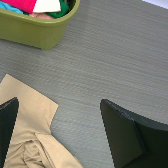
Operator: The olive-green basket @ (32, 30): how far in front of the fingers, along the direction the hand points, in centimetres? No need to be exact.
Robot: Approx. 22 cm.
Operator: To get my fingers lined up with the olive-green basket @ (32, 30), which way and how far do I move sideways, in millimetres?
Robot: Left by 68 mm.
